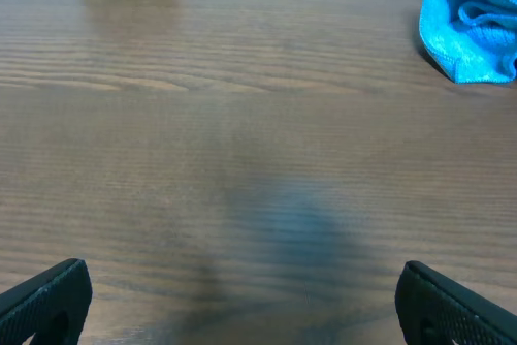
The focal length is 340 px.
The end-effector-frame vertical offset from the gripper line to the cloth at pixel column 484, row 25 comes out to 4.8 centimeters up.
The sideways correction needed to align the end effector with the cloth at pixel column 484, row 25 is 23.2 centimeters to the right.
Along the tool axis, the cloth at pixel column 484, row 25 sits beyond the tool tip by 27.0 centimeters.
